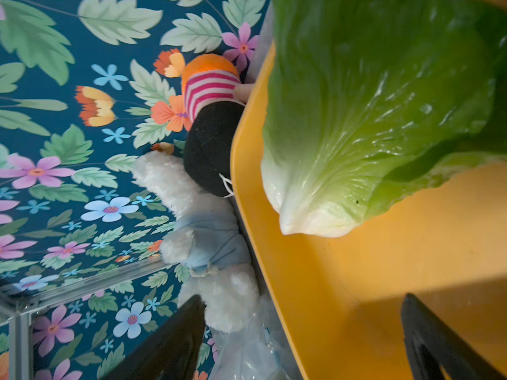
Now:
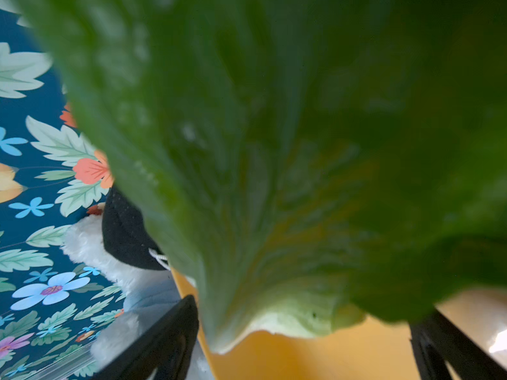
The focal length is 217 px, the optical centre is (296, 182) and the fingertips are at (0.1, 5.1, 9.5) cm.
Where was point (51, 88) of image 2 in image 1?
[154, 39]
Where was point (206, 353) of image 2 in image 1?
[258, 248]
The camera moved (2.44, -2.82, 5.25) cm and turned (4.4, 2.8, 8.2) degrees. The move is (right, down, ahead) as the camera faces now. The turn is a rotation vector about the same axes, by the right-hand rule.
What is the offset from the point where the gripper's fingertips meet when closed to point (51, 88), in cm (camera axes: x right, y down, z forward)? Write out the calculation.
Same point in image 1: (154, 39)
Lens distortion: small
With the camera's turn undone = (154, 39) rotated by (-4.4, -2.8, -8.2) degrees = (127, 79)
Shift in x = 127 - 51 = 76 px
Pixels from centre = 127 - 296 = -169 px
Depth = (focal length × move right - pixels from centre × move ahead) / shift = (217 × 2.44 - (-169) × 5.25) / 76 = (529.48 - (-887.25)) / 76 = 1416.73 / 76 = 18.6 cm
Right of the camera ≈ -21.2 cm
Down from the camera ≈ -7.6 cm
From the fingertips = (right, down, depth) - fingertips = (-21.2, -7.6, 18.6) - (0.1, 5.1, 9.5) = (-21.3, -12.7, 9.1) cm
Between the fingers? no
